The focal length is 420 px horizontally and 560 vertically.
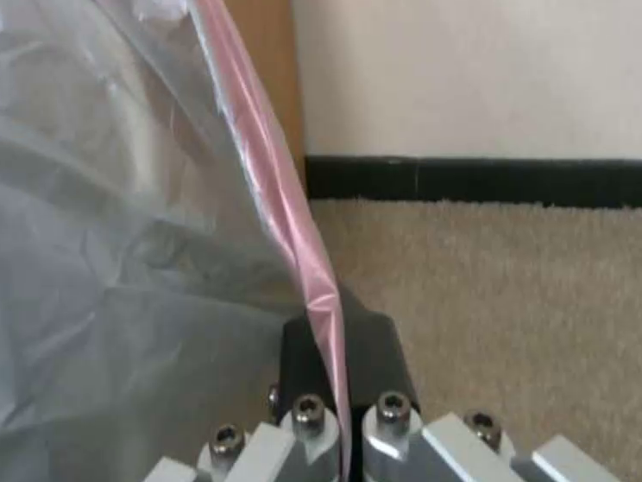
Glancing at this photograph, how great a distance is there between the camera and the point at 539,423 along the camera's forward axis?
1.287 ft

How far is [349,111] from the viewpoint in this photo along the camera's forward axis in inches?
23.84

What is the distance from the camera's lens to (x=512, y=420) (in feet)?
1.30

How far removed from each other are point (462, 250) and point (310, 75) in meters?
0.27

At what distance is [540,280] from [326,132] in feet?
1.03

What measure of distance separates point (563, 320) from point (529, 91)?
9.38 inches

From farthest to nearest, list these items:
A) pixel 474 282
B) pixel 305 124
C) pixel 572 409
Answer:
pixel 305 124, pixel 474 282, pixel 572 409

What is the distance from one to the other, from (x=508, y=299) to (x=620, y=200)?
0.704 ft

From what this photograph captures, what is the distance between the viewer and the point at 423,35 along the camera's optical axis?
558mm

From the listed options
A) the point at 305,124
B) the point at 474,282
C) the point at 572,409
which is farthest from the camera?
the point at 305,124

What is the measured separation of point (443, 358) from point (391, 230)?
168 millimetres

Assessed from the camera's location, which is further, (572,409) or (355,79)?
(355,79)

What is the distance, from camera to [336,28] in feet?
1.86

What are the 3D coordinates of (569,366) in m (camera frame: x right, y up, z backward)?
(0.250, -0.096, -0.427)

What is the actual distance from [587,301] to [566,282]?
2.6 centimetres

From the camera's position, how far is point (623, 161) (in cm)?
56.3

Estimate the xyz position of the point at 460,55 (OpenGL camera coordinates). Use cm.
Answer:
(18.1, 18.1, -56.2)

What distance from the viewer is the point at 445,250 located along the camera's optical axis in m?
0.54

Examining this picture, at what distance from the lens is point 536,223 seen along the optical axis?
0.56 meters

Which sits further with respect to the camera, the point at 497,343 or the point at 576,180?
the point at 576,180

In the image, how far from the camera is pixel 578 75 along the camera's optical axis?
0.55m

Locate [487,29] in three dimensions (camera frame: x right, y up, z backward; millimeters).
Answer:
(208, 199, -543)

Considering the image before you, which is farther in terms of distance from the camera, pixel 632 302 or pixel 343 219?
pixel 343 219
